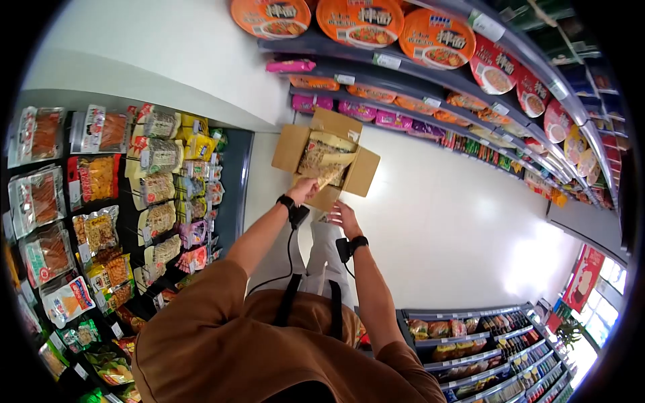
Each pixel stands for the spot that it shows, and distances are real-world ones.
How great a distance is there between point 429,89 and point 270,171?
118.2 centimetres

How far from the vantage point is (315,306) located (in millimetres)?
521

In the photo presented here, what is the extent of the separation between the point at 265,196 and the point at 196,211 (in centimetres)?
60.6

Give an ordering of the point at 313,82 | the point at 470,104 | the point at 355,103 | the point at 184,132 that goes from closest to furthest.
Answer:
the point at 470,104 → the point at 313,82 → the point at 184,132 → the point at 355,103

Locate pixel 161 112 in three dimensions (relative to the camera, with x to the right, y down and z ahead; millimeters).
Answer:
(-654, -367, 624)

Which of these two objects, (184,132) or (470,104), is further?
(184,132)

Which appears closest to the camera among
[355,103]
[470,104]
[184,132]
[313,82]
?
[470,104]

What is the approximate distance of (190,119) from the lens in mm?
901

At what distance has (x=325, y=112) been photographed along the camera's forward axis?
0.876 meters

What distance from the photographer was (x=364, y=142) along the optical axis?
5.027 feet

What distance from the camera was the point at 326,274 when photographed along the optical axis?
0.673 metres

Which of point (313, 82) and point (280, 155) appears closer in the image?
point (313, 82)

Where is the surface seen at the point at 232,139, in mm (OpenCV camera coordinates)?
(-539, -379, 1178)

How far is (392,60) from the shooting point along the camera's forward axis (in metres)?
0.412

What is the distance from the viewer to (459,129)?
85.0 centimetres

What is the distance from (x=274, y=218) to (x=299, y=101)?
0.729 metres

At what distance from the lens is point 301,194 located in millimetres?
619

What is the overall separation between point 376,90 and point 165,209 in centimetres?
104.3

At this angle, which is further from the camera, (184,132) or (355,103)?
(355,103)

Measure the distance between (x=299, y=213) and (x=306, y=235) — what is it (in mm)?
596

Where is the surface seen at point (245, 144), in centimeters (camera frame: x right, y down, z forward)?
(-45.4, -34.6, 119.7)

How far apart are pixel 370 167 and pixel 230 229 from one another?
3.191ft

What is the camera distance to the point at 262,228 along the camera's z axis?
45.8cm
